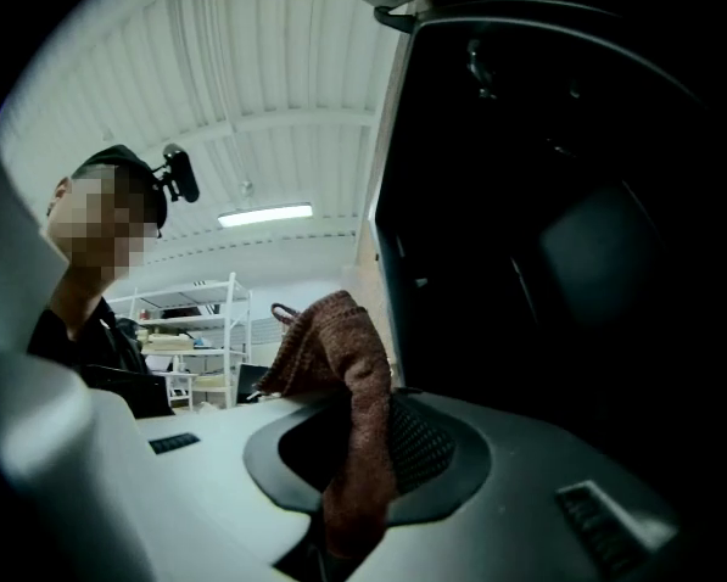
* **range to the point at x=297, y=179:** 198.6 centimeters
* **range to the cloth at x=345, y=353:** 9.8 centimeters
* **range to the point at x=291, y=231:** 277.8 centimeters
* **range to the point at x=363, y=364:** 9.7 centimeters
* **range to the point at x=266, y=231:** 264.7 centimeters
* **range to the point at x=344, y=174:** 203.1 centimeters
